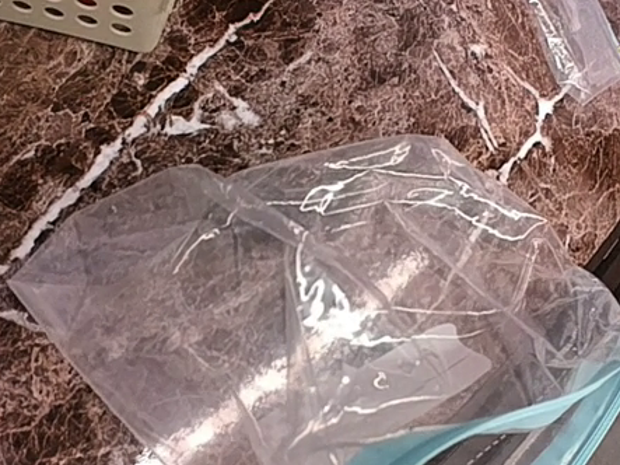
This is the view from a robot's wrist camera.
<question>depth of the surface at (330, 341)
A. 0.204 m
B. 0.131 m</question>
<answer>A.</answer>
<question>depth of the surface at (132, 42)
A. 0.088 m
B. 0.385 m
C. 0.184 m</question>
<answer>C.</answer>
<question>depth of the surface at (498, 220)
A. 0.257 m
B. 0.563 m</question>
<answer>A.</answer>
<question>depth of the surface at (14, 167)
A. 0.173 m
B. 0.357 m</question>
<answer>A.</answer>
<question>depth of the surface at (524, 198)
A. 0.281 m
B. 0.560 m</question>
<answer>A.</answer>
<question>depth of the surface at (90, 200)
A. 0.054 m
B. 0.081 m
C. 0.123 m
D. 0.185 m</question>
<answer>D.</answer>
